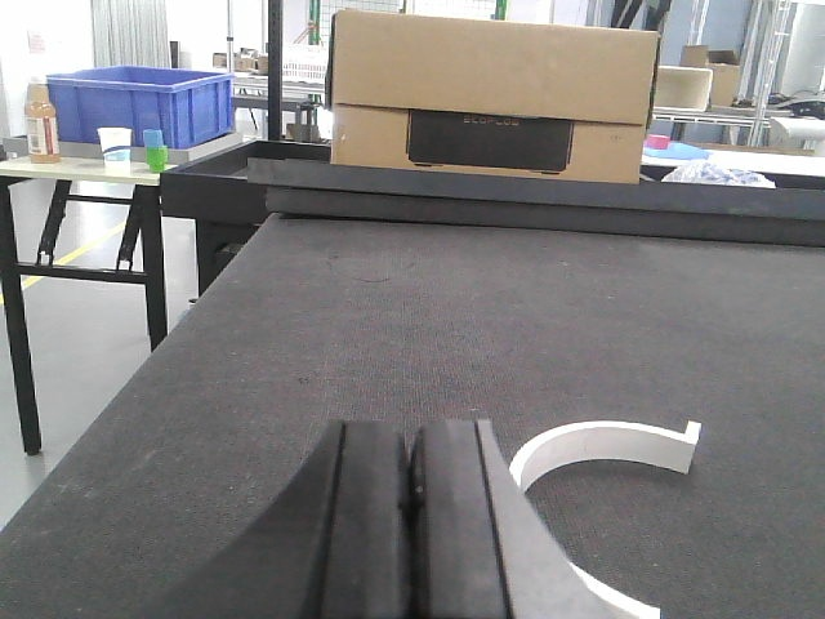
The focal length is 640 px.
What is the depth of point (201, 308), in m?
0.596
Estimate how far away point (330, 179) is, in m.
0.907
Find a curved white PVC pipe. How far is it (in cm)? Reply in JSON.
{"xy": [562, 445], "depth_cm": 38.2}
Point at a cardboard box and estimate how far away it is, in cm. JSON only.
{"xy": [431, 93], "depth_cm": 90.0}
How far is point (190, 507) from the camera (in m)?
0.335
